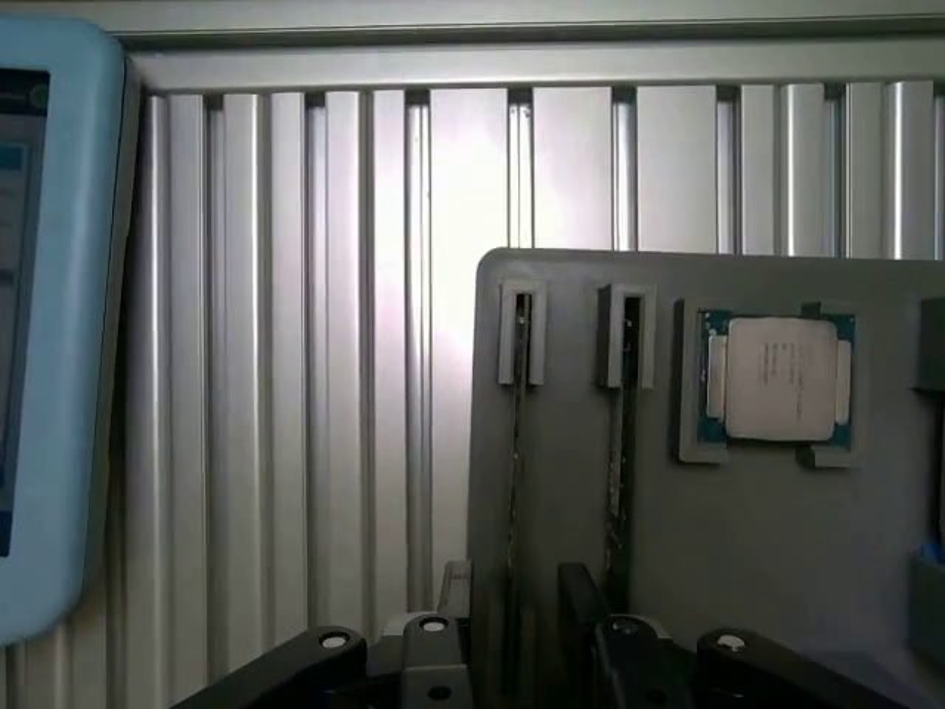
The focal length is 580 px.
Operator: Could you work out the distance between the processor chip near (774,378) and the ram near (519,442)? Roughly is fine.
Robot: 4 inches
